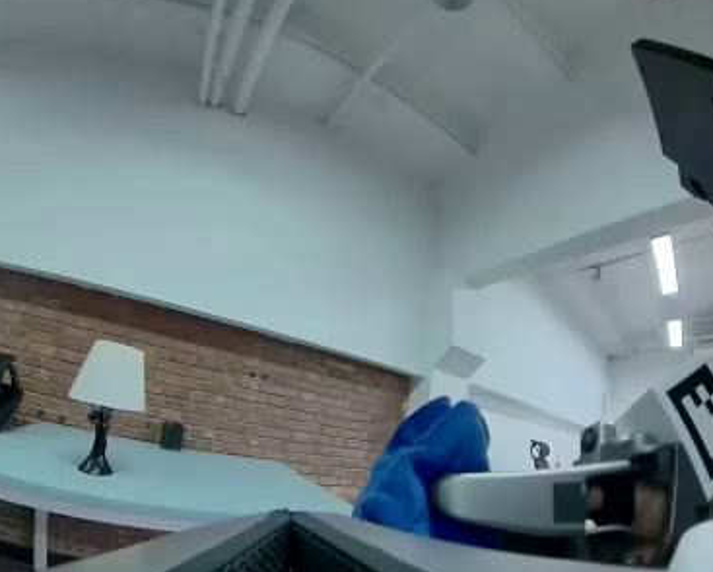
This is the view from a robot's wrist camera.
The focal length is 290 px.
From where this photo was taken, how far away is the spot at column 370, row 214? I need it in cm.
Around 219.1 cm.
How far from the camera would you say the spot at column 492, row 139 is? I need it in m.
I'd estimate 2.410 m.
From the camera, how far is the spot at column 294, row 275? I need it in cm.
Depth: 166.2 cm.
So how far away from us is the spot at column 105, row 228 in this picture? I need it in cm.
113.8 cm or so.
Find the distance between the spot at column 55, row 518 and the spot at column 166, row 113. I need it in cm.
Around 237.5 cm, point to point.
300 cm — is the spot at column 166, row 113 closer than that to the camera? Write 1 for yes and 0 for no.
1
